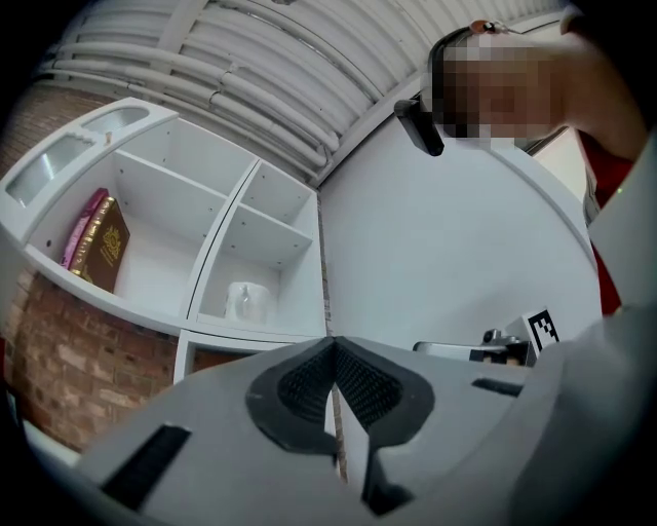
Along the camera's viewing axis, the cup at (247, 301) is 11.6 inches out.
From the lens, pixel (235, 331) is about 9.3 inches away.
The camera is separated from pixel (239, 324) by 9.7 inches.
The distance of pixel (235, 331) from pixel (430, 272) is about 24.9 inches.
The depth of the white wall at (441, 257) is 20.2 inches.
